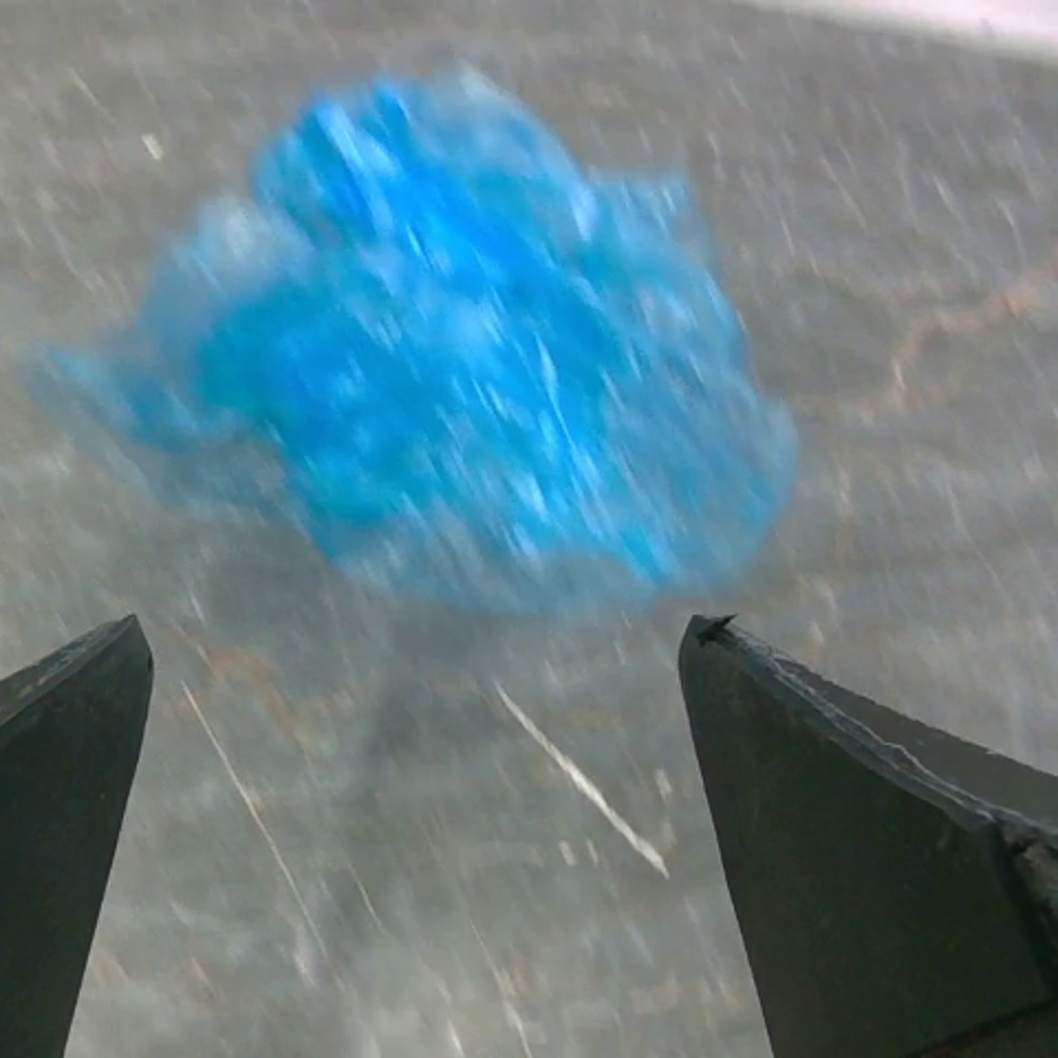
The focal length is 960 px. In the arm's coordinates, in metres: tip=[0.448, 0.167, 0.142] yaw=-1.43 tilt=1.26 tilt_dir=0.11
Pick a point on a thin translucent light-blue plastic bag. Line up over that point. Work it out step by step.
Thin translucent light-blue plastic bag: at (424, 369)
Going straight down, the gripper lands at: (372, 755)
Error right in the picture ≈ 0.005 m
Error up in the picture ≈ 0.070 m
Picture right, in the arm's axes = (cos(yaw), sin(yaw)) = (cos(-1.43), sin(-1.43)) = (0.140, -0.990)
Picture up, in the arm's axes = (-sin(yaw), cos(yaw)) = (0.990, 0.140)
Move = error right × picture right + error up × picture up = 0.005 × (0.140, -0.990) + 0.070 × (0.990, 0.140) = (0.070, 0.005) m
Target = tip + move = (0.448, 0.167) + (0.070, 0.005) = (0.518, 0.172) m
Length of the move = √(0.070² + 0.005²) = 0.070 m
Already lined up (within 0.02 m)? 0.070 ≥ 0.02, so no
